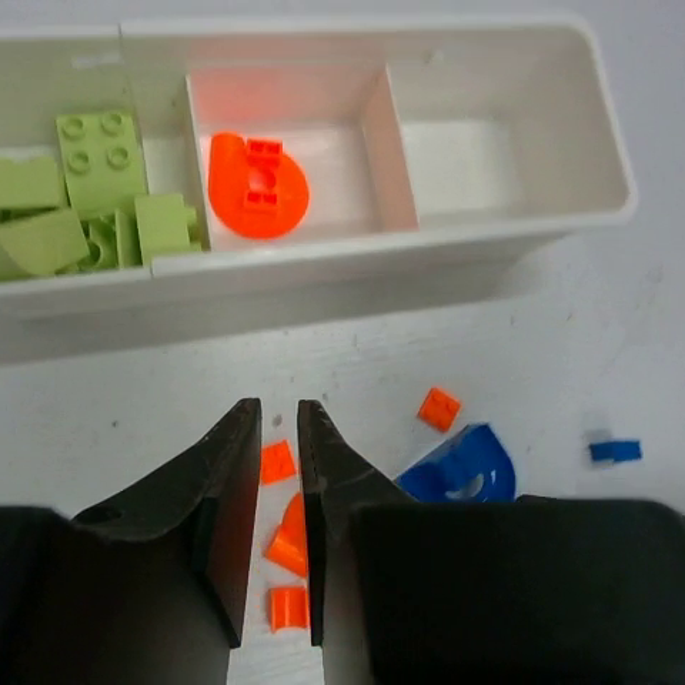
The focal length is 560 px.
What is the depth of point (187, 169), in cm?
25.9
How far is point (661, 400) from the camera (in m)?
0.288
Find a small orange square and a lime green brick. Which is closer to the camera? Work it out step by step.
Small orange square: at (440, 407), depth ≈ 26.4 cm
Lime green brick: at (100, 149), depth ≈ 23.5 cm
Compare the depths: 23.5 < 26.4
Answer: lime green brick
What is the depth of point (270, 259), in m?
0.197
